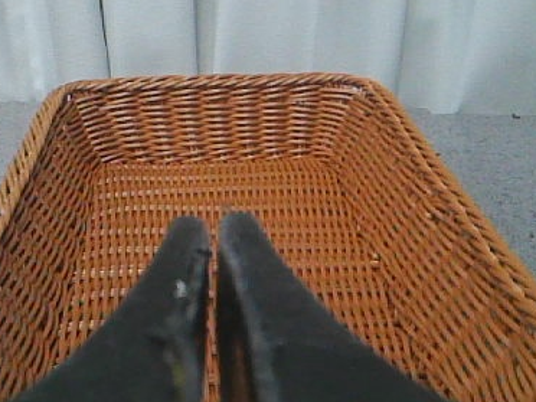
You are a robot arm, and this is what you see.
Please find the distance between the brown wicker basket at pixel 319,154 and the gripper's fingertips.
About 0.413 m

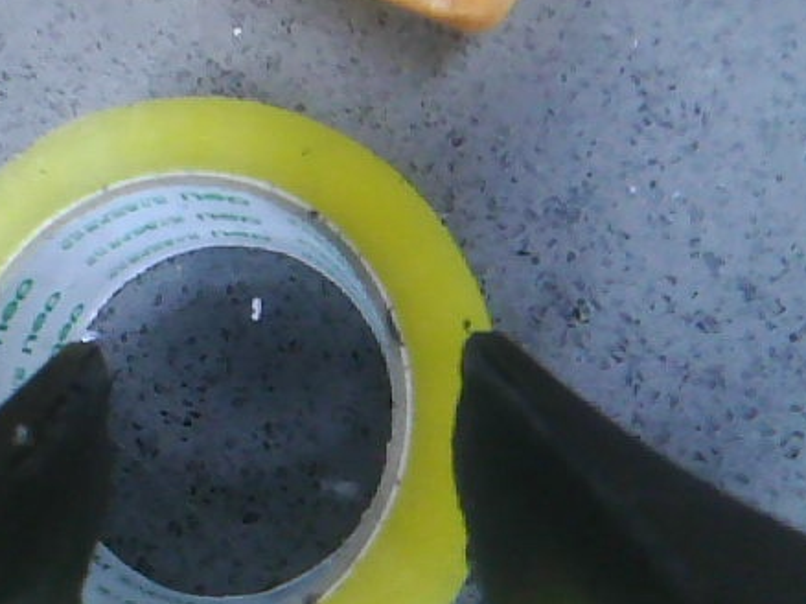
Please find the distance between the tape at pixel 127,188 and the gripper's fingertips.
About 0.071 m

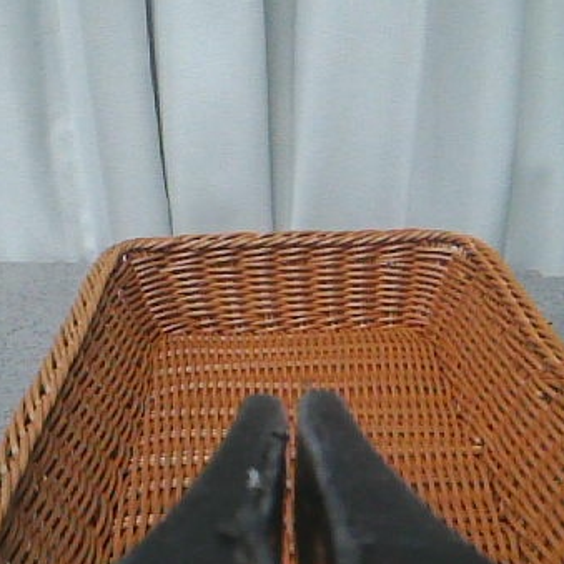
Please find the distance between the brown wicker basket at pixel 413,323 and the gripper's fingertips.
About 0.414 m

